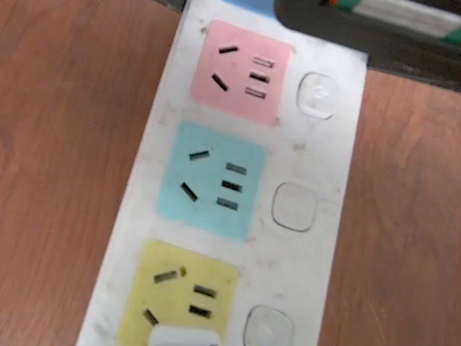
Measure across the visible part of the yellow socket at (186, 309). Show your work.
Real span ≈ 3.2 cm
Edges: (129, 292), (227, 321)
Span in pixels = sqrt((227 - 129)^2 + (321 - 292)^2) = 102 px
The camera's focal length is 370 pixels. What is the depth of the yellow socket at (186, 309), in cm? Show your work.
Depth = focal length * real span / span in pixels = 370 * 3.2 / 102 = 11.6 cm
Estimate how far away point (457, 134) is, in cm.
17.8
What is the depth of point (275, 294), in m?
0.117
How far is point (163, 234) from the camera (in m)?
0.120
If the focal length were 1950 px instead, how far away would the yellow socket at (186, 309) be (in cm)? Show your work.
Depth = focal length * real span / span in pixels = 1950 * 3.2 / 102 = 61.2 cm
